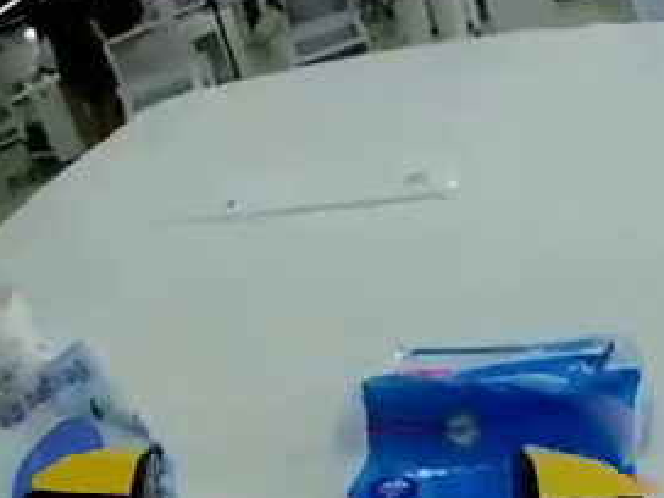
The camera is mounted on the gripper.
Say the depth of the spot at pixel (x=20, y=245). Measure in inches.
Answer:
25.1
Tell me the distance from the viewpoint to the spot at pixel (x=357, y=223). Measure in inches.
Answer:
17.4
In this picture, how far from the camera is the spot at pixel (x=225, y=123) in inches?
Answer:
33.1
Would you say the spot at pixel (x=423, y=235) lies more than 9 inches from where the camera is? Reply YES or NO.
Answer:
YES.
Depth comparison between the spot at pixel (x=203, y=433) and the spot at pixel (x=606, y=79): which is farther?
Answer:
spot at pixel (x=606, y=79)
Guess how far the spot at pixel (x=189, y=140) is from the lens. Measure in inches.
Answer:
31.9
